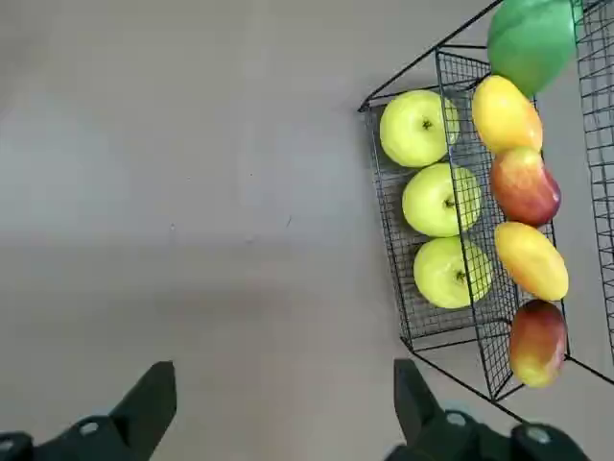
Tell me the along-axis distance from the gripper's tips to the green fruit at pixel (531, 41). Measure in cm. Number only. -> 21.0
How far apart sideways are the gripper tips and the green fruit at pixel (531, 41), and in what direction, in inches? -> 8.4 to the right
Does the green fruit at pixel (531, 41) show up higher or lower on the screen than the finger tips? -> higher
